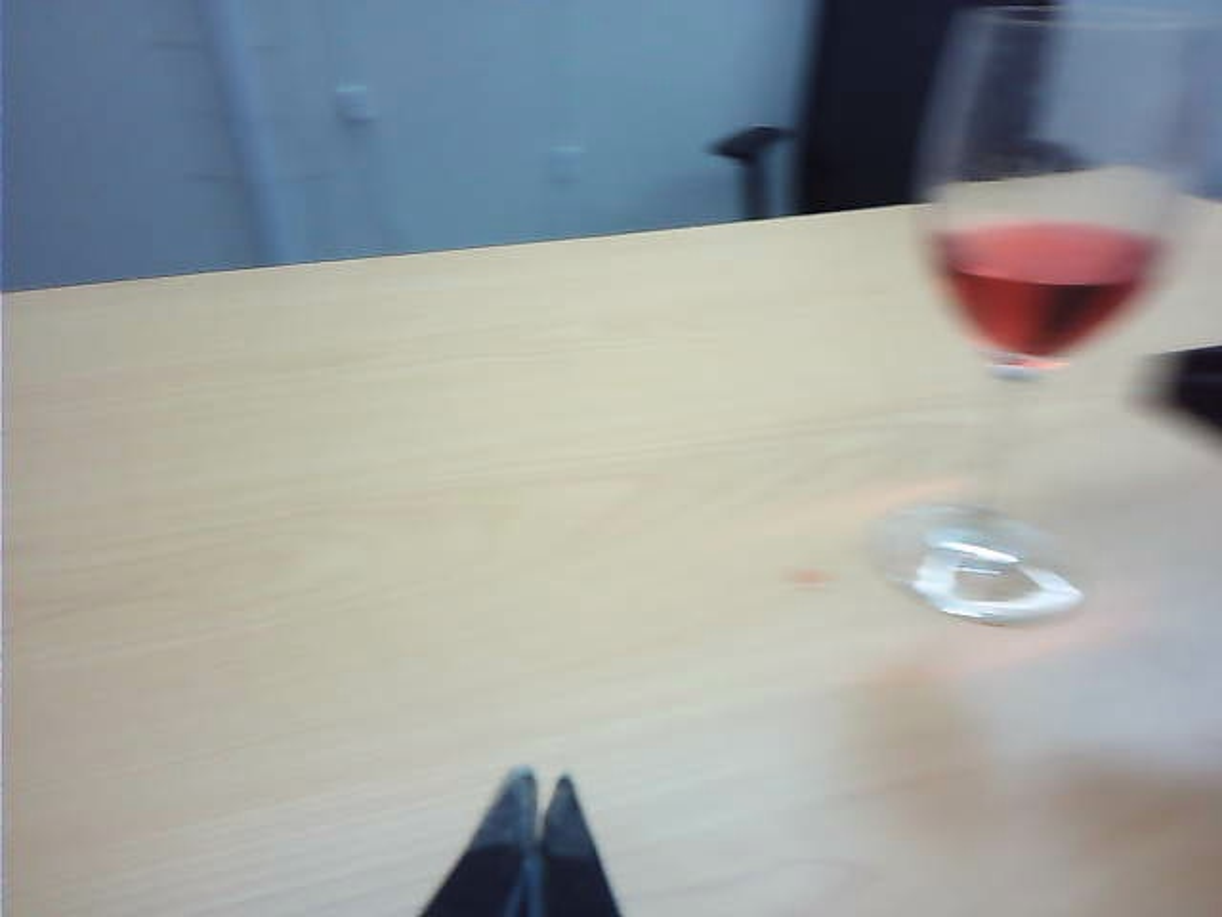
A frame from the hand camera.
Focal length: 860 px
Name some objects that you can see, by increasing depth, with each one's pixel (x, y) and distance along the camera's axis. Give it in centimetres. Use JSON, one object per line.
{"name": "wine glass", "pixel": [1058, 148], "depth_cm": 24.1}
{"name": "black office chair", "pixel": [869, 79], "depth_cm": 167.4}

